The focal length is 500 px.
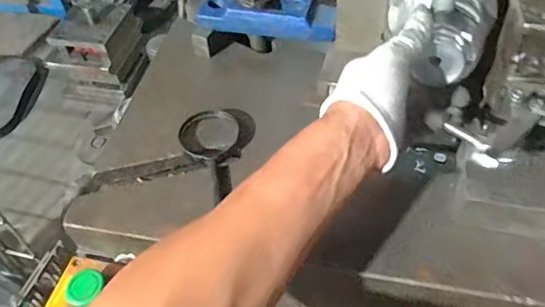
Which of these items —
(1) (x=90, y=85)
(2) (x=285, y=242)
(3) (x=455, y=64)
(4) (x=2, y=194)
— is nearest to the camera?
(2) (x=285, y=242)

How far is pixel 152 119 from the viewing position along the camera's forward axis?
0.545m

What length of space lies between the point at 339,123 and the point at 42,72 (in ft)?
5.372

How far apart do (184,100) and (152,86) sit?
4.0 centimetres

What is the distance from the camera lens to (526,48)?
14.64 inches

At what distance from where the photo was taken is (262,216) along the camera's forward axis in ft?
1.037

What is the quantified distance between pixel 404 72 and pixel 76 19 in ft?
4.665

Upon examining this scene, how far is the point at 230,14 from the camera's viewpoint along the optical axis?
0.562 metres

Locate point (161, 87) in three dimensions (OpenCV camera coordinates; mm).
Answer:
(-125, -74, 561)

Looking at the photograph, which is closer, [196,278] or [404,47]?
[196,278]

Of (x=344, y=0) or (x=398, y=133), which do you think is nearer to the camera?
(x=398, y=133)

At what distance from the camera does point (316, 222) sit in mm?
331

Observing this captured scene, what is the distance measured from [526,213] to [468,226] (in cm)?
4.6

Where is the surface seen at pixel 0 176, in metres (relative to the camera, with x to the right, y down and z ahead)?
(-0.801, 0.069, 1.469)

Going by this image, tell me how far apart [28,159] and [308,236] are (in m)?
1.449

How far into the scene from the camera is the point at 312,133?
1.120 feet

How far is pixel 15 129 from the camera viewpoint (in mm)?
1600

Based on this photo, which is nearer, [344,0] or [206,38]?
[344,0]

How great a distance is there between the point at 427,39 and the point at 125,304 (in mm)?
287

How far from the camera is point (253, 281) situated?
0.303m

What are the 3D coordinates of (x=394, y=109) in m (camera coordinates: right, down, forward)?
(0.088, -0.032, 0.358)

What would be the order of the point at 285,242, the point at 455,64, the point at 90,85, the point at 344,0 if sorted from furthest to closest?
1. the point at 90,85
2. the point at 344,0
3. the point at 455,64
4. the point at 285,242

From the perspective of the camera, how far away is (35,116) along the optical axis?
1.642m
